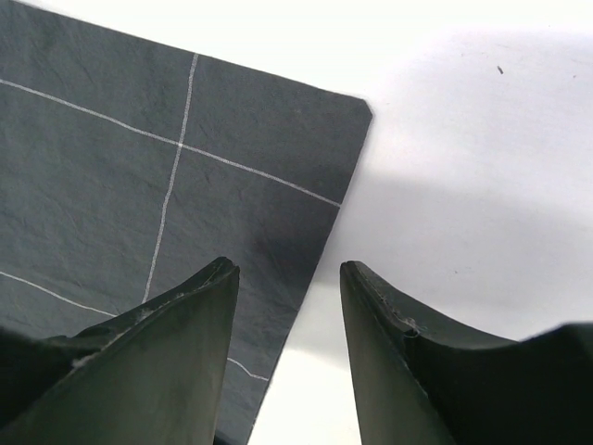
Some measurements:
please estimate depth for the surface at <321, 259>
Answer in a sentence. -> From the look of it, the surface at <321, 259> is 6.5 inches from the camera.
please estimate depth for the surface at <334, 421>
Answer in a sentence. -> From the look of it, the surface at <334, 421> is 7.6 inches from the camera.
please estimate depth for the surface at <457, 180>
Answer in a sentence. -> From the look of it, the surface at <457, 180> is 5.8 inches from the camera.
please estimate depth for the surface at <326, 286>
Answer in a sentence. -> From the look of it, the surface at <326, 286> is 6.6 inches from the camera.
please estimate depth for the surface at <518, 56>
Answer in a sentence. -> From the look of it, the surface at <518, 56> is 5.2 inches from the camera.
